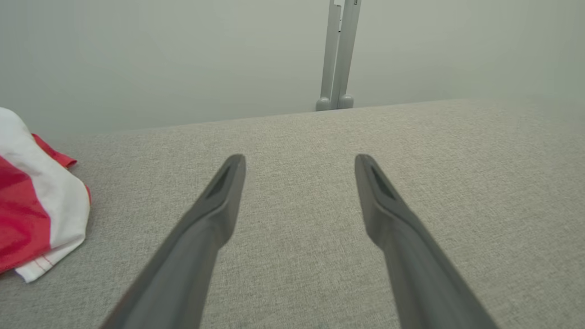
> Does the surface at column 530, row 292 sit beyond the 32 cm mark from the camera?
No
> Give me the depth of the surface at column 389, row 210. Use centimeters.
It's roughly 7.8 cm from the lens.
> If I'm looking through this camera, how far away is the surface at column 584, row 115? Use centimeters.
The camera is 43.2 cm from the surface at column 584, row 115.
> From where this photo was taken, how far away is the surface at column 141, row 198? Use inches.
Looks like 9.4 in.
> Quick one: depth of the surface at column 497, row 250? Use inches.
Its depth is about 8.3 in.
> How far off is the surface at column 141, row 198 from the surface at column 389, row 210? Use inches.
I get 8.9 in.
